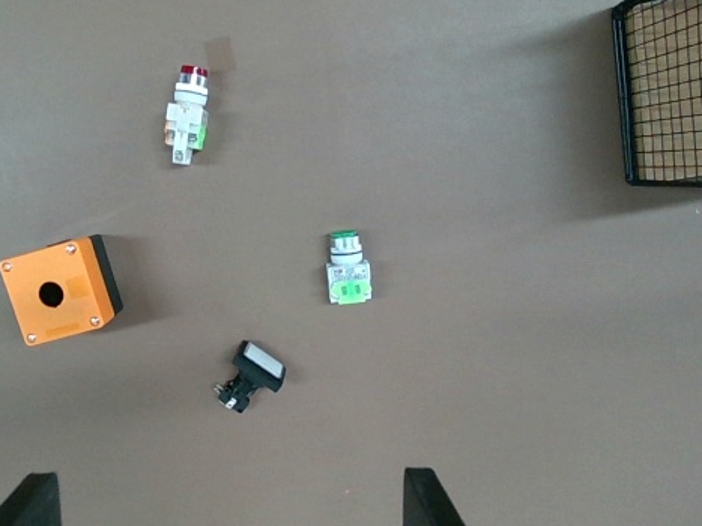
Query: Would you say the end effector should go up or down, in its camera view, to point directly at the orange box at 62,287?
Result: Up.
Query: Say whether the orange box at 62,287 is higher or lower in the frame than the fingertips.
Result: Higher.
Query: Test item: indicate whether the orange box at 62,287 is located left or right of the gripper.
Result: Left.
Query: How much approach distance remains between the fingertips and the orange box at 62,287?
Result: Approximately 12.8 inches.
